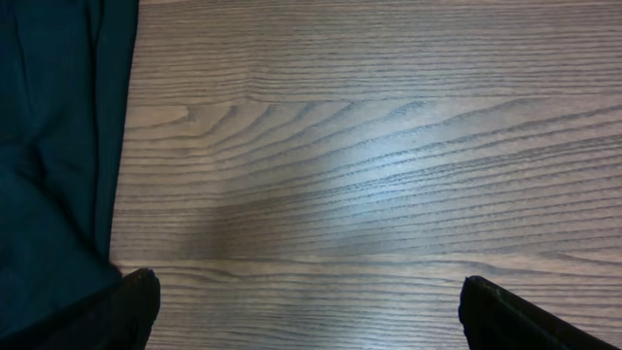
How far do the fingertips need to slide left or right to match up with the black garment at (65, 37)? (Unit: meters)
Left 0.194 meters.
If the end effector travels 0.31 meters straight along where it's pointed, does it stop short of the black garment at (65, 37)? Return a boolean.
False
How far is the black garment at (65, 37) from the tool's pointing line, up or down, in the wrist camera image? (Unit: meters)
Up 0.062 meters.
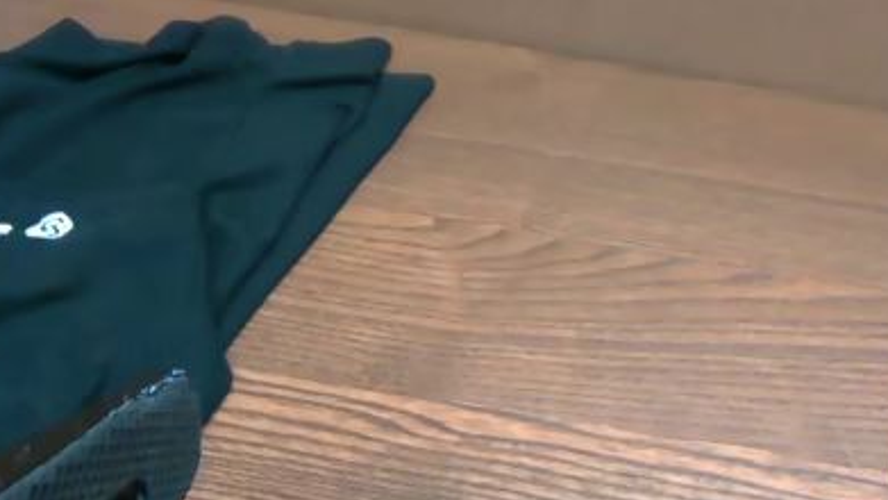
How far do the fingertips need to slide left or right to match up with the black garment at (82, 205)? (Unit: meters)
Left 0.231 meters.
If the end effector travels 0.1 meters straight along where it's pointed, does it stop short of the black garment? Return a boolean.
True
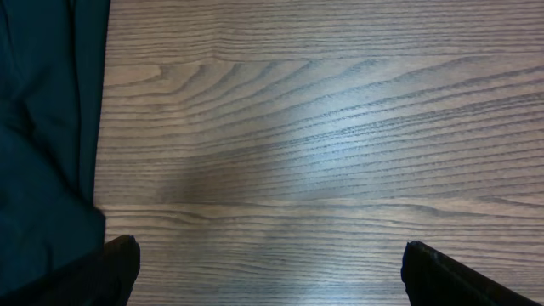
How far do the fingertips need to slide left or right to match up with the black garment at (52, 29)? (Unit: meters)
Left 0.186 meters.
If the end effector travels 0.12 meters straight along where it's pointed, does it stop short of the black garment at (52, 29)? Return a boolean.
True
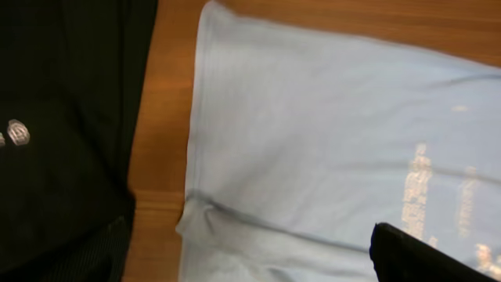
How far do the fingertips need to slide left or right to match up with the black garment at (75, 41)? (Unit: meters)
Left 0.178 meters.
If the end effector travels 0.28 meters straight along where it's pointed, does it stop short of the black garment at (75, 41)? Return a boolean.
False
